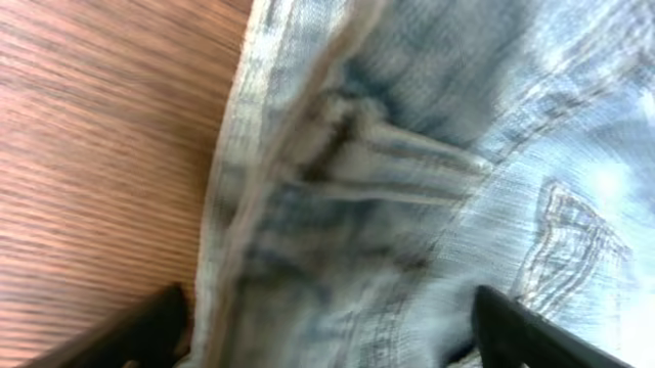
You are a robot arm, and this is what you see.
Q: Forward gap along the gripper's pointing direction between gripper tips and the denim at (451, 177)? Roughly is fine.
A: 4 centimetres
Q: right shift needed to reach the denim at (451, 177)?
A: yep
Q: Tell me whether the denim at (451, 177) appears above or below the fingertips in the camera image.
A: above
